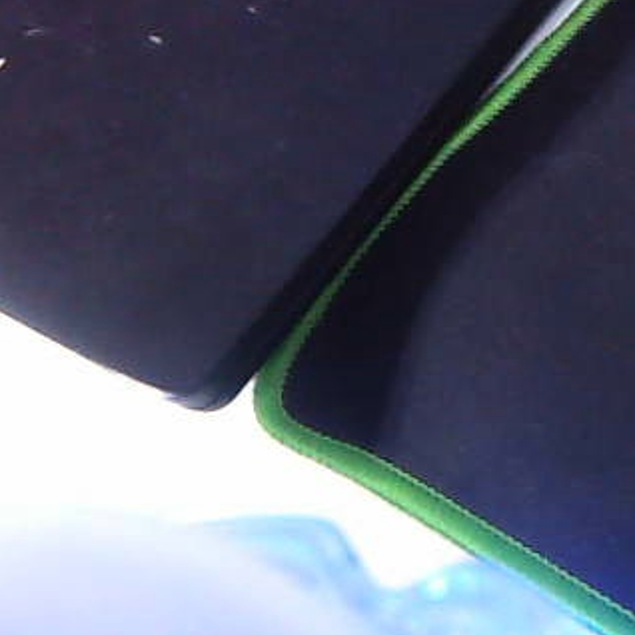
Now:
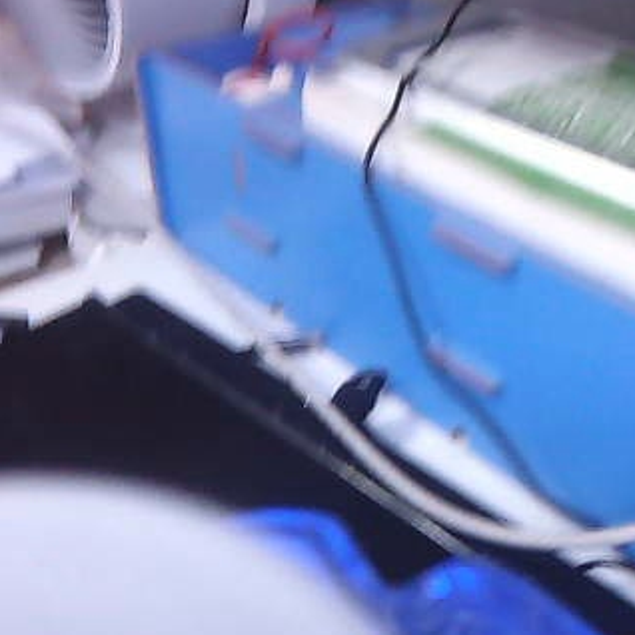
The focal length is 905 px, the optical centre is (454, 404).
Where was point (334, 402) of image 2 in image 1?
out of view
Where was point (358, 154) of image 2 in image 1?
out of view
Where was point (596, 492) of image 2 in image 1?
out of view
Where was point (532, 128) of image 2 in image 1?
out of view
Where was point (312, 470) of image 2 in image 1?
out of view
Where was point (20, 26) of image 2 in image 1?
out of view
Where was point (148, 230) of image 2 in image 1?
out of view
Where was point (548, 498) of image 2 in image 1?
out of view
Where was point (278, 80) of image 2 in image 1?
out of view
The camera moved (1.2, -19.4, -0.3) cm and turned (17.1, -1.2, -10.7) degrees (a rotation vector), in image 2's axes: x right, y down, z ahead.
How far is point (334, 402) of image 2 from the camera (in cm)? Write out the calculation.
In image 1: out of view, so can't triangulate
Depth by eye ≈ 40.0 cm
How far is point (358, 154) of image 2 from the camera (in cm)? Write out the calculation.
In image 1: out of view, so can't triangulate
Depth by eye ≈ 38.4 cm
